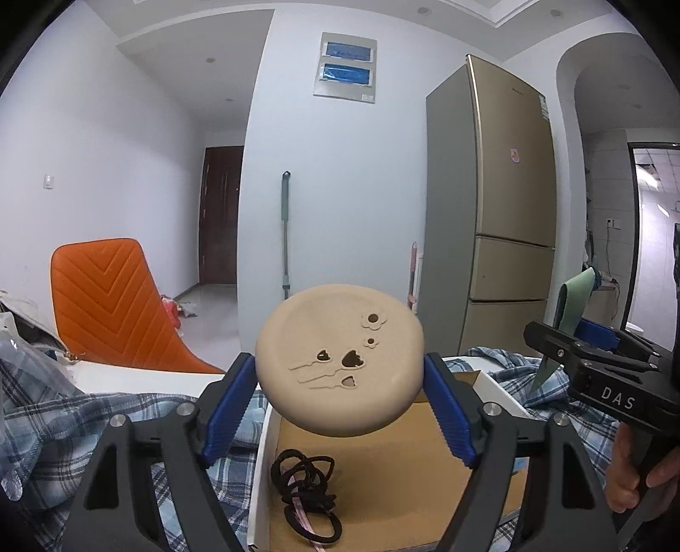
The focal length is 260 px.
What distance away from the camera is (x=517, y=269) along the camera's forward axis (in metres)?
0.90

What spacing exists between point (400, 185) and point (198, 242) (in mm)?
3366

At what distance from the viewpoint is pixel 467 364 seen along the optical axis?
0.38 meters

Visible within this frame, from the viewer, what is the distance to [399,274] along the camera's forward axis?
1357mm

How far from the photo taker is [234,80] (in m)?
1.86

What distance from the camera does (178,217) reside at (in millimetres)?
2784

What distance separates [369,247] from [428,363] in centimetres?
122.4

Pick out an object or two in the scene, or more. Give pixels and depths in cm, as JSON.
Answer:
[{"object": "cardboard box", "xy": [382, 458], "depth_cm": 19.3}]

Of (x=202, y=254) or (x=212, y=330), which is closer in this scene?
(x=212, y=330)

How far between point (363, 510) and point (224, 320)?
2.64m

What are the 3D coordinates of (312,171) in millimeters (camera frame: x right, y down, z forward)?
(-133, -559, 1177)

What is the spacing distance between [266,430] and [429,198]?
1318mm

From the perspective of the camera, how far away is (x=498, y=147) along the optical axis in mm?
773

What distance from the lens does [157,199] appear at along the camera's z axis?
2201mm

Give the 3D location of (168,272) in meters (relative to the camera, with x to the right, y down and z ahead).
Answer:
(-2.050, -0.165, 2.649)

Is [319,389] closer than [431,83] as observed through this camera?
Yes

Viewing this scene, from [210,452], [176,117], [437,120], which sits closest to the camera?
[210,452]

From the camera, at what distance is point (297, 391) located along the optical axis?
0.303 feet
